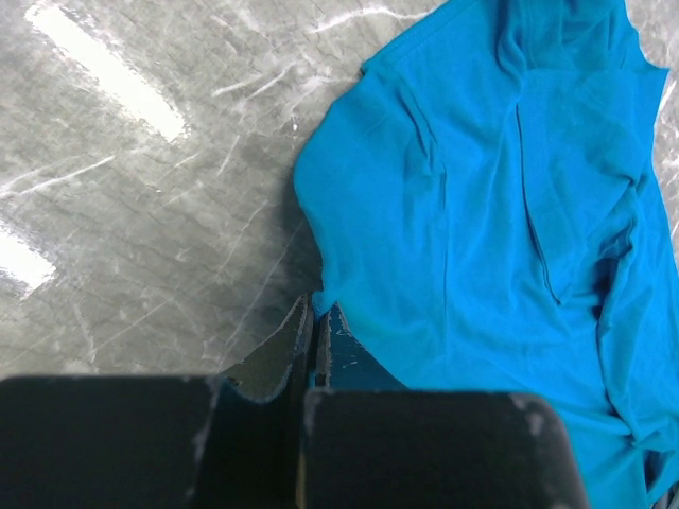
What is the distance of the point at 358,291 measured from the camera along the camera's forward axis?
0.22 meters

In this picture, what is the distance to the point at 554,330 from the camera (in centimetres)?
31.3

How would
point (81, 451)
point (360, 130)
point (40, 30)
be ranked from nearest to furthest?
point (81, 451) → point (40, 30) → point (360, 130)

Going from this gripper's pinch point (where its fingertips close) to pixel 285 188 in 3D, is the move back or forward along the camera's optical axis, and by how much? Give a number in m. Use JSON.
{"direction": "forward", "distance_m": 0.051}

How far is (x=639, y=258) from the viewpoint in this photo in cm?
32.9

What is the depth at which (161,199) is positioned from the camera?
6.92 inches

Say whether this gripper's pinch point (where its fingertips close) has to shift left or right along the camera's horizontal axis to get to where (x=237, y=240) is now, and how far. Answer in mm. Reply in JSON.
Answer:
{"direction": "left", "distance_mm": 41}

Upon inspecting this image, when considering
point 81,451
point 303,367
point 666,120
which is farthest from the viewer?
point 666,120

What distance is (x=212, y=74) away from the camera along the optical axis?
175mm

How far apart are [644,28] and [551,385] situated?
28.1 centimetres

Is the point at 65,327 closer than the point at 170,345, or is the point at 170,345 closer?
the point at 65,327

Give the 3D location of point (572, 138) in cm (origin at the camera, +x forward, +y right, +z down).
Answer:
(27.4, 15.6, -7.9)

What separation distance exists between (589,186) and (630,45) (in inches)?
4.05

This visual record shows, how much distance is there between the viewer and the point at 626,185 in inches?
11.27

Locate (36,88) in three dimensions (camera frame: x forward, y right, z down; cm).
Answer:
(14.9, -10.9, -6.1)

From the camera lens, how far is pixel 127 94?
0.533 feet

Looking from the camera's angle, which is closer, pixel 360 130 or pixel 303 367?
pixel 303 367

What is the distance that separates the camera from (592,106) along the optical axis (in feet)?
0.89

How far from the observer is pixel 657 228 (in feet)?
1.14

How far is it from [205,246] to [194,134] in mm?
49

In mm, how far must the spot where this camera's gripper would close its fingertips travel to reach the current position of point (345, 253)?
71

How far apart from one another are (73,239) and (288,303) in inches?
3.87

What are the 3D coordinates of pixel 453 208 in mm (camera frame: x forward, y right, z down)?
(247, 69, -29)

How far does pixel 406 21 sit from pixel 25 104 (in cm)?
17.6

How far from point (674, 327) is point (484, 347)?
0.26 meters

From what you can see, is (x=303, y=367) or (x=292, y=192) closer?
(x=303, y=367)

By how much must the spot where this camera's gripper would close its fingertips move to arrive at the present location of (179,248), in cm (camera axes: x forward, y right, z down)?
(3.4, -6.4, -2.1)
